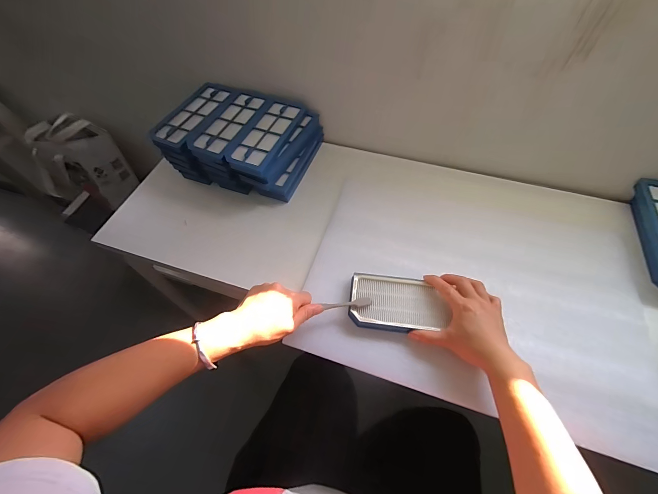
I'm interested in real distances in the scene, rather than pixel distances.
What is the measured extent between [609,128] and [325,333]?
24.21 inches

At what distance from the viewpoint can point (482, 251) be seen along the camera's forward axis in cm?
55.5

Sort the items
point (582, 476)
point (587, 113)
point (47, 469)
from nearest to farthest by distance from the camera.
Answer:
point (47, 469) → point (582, 476) → point (587, 113)

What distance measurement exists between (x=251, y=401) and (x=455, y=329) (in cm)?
46.8

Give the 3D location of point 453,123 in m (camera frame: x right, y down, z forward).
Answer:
(0.247, -0.244, 0.594)

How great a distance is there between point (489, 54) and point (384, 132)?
0.230m

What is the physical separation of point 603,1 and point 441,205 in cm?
35.3

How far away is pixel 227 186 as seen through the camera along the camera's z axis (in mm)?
625

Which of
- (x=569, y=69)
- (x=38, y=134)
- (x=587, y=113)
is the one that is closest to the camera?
(x=569, y=69)

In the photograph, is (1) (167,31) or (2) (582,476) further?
(1) (167,31)

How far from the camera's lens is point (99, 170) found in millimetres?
922

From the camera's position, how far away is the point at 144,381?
0.335 m

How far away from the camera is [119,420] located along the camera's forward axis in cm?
32.5

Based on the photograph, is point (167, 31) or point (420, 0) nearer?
point (420, 0)

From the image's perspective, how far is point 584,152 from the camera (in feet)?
1.893

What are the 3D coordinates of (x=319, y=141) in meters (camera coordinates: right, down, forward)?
(-0.021, -0.241, 0.681)

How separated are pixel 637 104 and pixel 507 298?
38.5 cm

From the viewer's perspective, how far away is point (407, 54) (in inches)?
21.12

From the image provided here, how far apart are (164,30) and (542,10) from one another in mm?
1026

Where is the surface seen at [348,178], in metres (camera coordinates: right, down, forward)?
(0.042, -0.149, 0.648)

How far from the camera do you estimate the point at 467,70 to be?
51.7 cm

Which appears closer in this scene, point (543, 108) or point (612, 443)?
point (612, 443)

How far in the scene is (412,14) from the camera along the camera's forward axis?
0.486 metres
